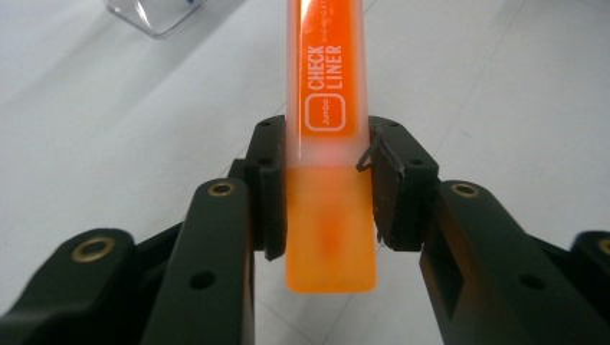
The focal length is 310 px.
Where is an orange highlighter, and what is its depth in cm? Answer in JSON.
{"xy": [331, 266], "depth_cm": 8.0}
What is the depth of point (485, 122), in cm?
19.0
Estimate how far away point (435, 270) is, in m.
0.072
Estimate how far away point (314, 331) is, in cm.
14.4
